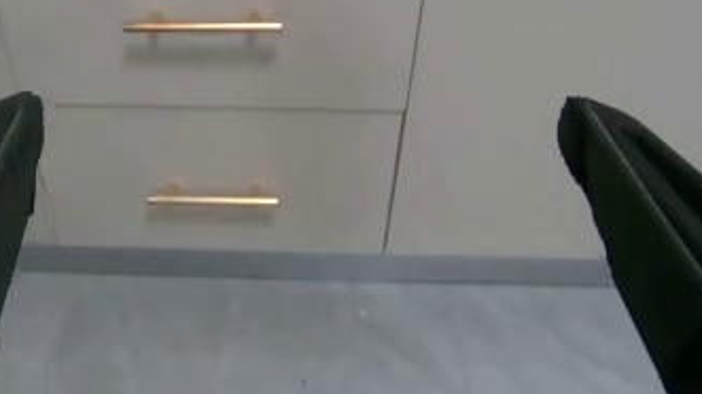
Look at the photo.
- greater camera distance (the surface at (408,98), the surface at (47,257)): The surface at (47,257)
- the surface at (433,54) z distance from camera: 72 centimetres
- sensor-to-surface at (287,176) distance: 83 centimetres
- depth of the surface at (232,92): 73 centimetres
- the surface at (401,83) depth (from camera): 75 centimetres
